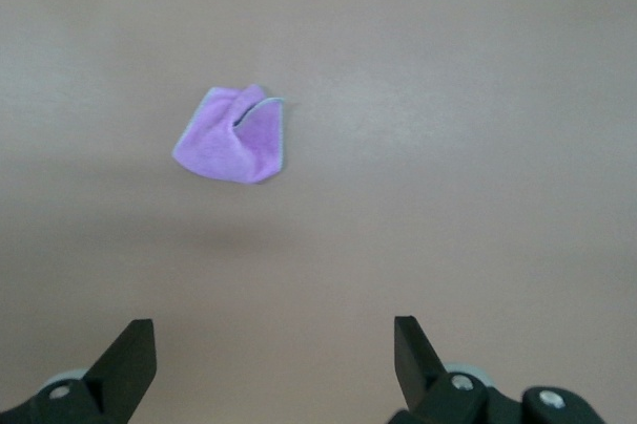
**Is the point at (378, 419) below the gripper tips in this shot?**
yes

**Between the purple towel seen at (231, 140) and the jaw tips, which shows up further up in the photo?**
the purple towel seen at (231, 140)

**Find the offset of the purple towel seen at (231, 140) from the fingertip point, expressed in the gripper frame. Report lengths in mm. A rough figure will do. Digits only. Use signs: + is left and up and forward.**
(77, 61, 367)

